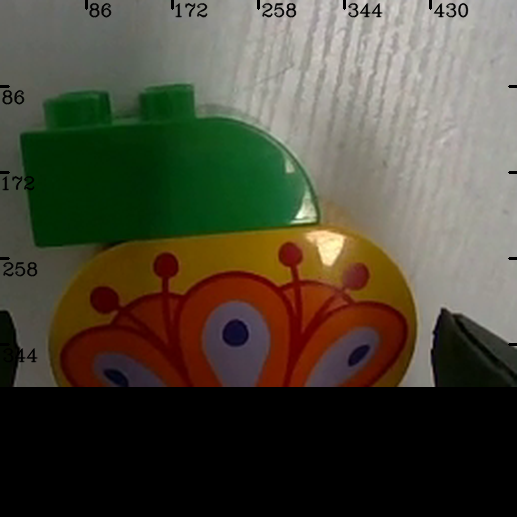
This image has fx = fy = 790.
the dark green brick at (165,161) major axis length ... 4.3 centimeters
